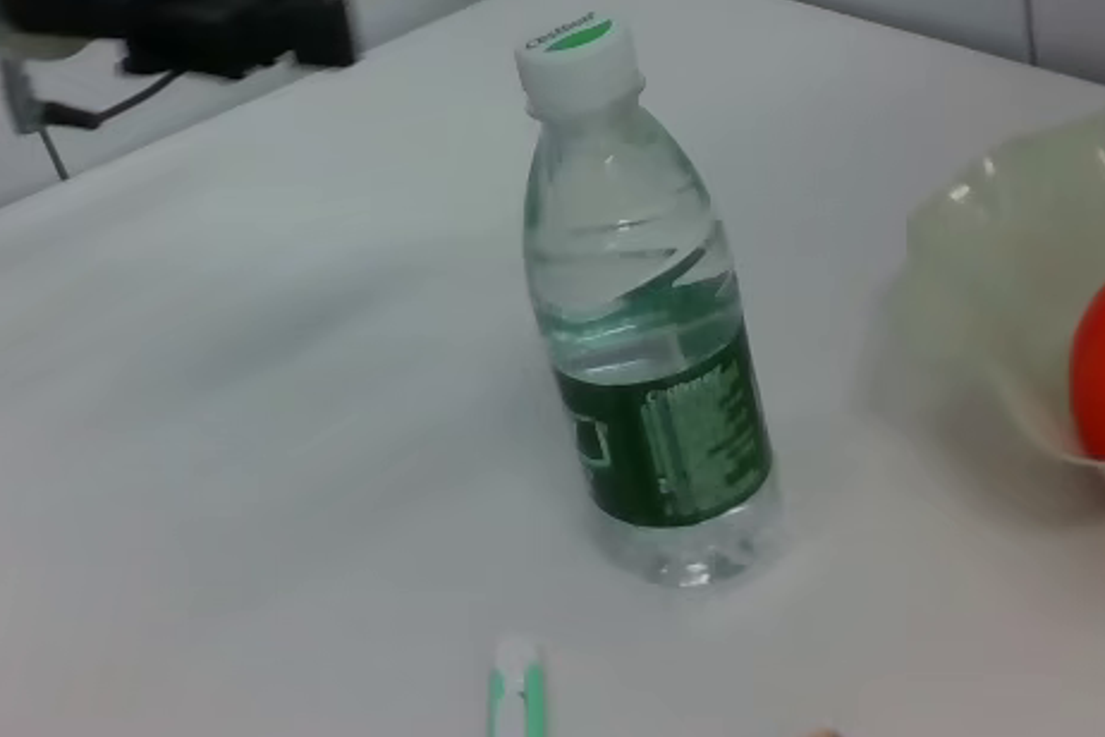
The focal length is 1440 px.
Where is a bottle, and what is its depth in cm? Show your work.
Location: (644, 340)
Opposite edges: (540, 328), (736, 274)
Span in pixels = √((736 - 540)² + (328 - 274)²) = 203 px
True span ≈ 5.8 cm
Depth = focal length × true span / span in pixels = 1440 × 5.8 / 203 = 41.1 cm
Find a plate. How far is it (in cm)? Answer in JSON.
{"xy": [1022, 266], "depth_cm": 50.5}
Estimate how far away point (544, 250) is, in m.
0.405
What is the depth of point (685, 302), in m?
0.399
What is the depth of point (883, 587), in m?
0.425
